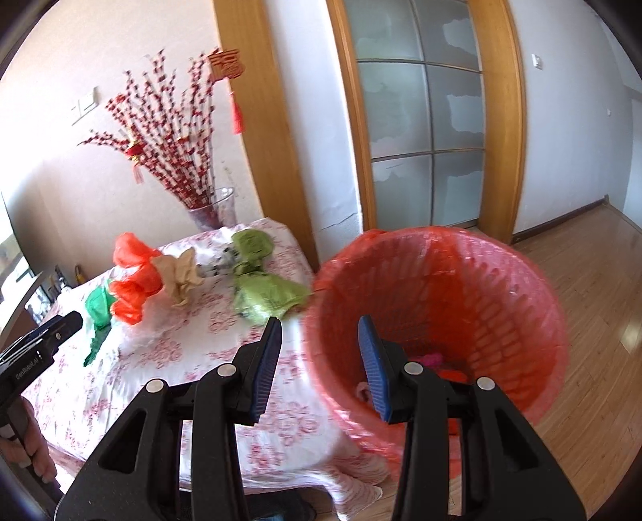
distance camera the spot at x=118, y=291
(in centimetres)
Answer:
Around 20.4 cm.
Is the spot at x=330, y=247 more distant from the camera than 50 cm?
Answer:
Yep.
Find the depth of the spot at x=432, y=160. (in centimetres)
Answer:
Around 118.2 cm.
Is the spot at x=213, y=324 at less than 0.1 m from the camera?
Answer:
Nope.
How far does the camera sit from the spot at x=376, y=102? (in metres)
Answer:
Around 0.971 m.
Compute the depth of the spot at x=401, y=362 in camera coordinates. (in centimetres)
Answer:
Around 8.3 cm.
